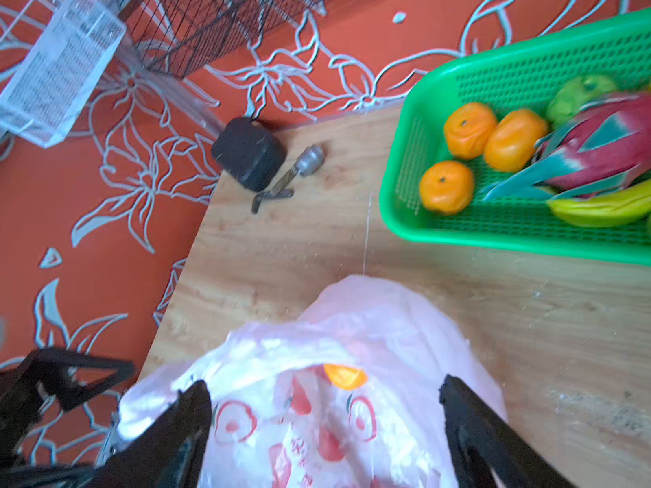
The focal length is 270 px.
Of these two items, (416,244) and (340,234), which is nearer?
(416,244)

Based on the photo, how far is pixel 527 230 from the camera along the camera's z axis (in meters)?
0.352

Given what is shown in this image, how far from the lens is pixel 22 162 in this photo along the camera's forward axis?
54.8 centimetres

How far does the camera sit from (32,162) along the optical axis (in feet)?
1.835

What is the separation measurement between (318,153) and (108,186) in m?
0.521

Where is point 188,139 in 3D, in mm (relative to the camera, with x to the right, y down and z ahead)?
(-409, -292, 810)

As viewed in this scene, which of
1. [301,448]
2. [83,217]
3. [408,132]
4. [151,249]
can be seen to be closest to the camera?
[301,448]

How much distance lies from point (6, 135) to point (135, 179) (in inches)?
8.83

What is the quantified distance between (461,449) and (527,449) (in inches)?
0.99

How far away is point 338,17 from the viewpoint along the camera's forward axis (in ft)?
1.539

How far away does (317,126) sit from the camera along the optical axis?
67.2 centimetres

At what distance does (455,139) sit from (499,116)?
0.087 metres

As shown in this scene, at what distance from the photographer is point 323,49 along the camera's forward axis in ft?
1.749

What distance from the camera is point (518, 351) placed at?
0.320m

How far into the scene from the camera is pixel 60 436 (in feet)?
2.056

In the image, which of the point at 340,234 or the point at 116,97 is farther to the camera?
the point at 116,97

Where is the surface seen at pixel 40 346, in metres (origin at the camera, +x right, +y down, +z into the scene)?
(-0.603, 0.203, 0.588)
